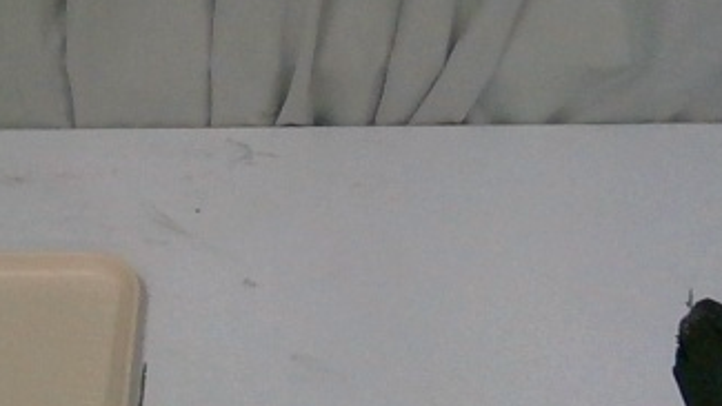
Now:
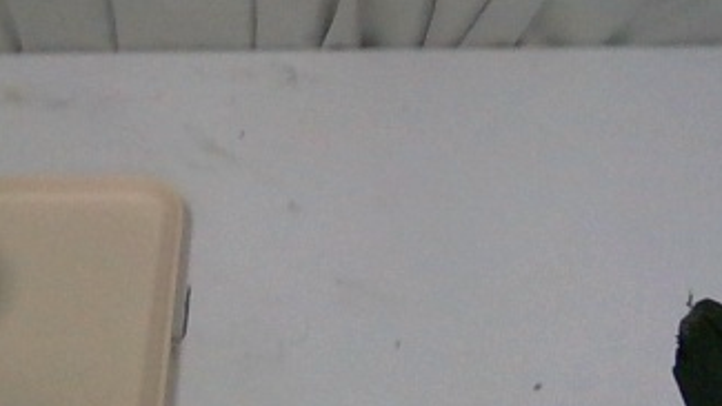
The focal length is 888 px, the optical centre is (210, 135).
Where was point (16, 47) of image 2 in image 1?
out of view
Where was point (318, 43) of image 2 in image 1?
[272, 121]
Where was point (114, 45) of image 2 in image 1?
[71, 122]
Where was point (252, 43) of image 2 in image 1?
[207, 120]
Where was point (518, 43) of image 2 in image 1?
[465, 121]
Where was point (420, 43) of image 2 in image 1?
[371, 121]
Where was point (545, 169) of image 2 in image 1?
[492, 244]
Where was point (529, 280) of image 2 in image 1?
[480, 354]
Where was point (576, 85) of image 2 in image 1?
[520, 162]
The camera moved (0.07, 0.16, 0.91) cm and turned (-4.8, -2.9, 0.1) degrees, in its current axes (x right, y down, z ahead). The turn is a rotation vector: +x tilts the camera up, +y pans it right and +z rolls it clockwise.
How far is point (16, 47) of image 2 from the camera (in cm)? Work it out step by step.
Match in image 1: out of view, so can't triangulate
Depth by eye: about 64.6 cm
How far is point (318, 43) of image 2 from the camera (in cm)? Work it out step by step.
Match in image 1: (272, 121)
Lens distortion: small
With the camera's turn undone = (272, 121) rotated by (4.8, 2.9, -0.1) degrees = (318, 46)
Shift in y = 46 - 43 = 3 px, too small to triangulate
Depth by eye: about 63.4 cm
